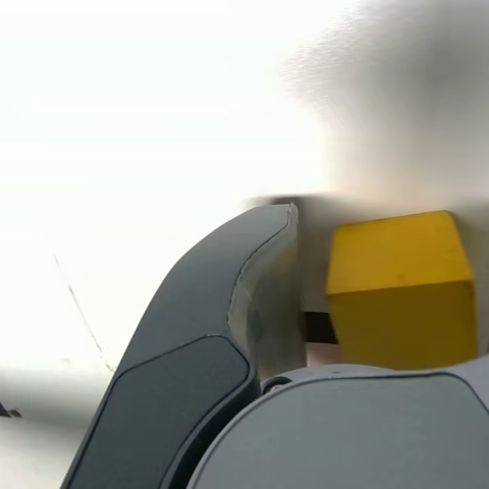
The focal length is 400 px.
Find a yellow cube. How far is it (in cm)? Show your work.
Location: (401, 290)
Opposite edges: (328, 303), (473, 284)
Span in the image = √((473 - 328)² + (303 - 284)²) = 146 px
Real span ≈ 3.9 cm
Depth = focal length × real span / span in the image = 400 × 3.9 / 146 = 10.7 cm
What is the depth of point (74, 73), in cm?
13.2
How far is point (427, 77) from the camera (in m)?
0.12
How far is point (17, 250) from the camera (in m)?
0.18
